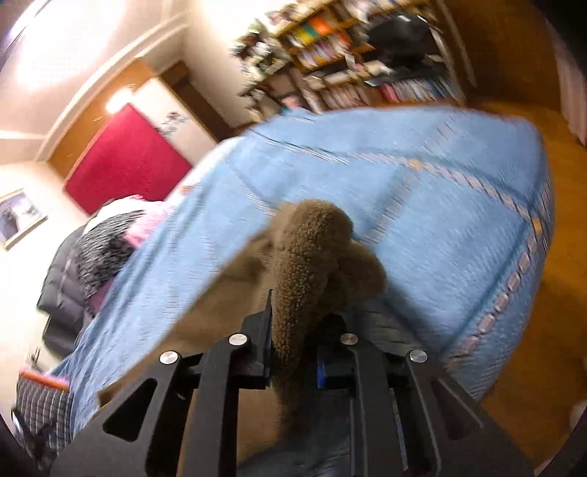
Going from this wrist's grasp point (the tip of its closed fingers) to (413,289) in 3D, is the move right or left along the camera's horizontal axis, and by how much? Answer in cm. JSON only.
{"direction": "right", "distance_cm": 8.1}

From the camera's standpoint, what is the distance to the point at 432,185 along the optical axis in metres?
0.155

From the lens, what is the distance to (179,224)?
1.999 ft

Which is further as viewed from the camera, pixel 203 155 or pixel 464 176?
pixel 203 155

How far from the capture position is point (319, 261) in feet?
0.275

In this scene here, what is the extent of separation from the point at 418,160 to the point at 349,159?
0.111 meters

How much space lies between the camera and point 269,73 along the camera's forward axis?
2.030 meters

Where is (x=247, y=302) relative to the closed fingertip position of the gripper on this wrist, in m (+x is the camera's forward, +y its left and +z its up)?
(0.072, 0.041, -0.021)

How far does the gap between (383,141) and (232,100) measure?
475.3cm

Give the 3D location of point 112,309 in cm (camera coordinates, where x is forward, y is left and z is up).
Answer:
(61.8, 66.0, -25.5)

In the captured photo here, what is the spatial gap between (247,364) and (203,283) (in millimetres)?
301

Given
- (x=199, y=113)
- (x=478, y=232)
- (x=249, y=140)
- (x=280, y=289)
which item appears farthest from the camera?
(x=199, y=113)

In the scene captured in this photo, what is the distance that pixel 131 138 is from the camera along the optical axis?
253.8 centimetres

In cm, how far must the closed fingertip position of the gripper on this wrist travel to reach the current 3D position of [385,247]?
8.7

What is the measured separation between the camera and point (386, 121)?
0.258 meters

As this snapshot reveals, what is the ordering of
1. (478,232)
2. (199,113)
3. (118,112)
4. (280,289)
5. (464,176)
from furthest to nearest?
(199,113)
(118,112)
(464,176)
(478,232)
(280,289)

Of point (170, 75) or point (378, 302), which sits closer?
point (378, 302)

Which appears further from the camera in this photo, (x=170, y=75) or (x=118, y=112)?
(x=170, y=75)

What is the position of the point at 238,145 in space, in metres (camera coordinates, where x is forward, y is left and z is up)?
(0.687, 0.170, 0.315)

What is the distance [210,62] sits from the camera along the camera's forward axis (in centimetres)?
303.8

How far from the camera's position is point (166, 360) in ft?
0.203

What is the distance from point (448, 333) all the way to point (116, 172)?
389.2 cm

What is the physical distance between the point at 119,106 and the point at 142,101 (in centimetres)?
41.2

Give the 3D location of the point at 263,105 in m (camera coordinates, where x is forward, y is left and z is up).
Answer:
(2.986, 0.397, 2.071)

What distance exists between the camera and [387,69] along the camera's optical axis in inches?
32.48

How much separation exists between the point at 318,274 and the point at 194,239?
46.0 cm

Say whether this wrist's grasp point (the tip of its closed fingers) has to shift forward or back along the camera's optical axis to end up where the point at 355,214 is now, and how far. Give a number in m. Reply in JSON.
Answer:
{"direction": "forward", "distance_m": 0.078}
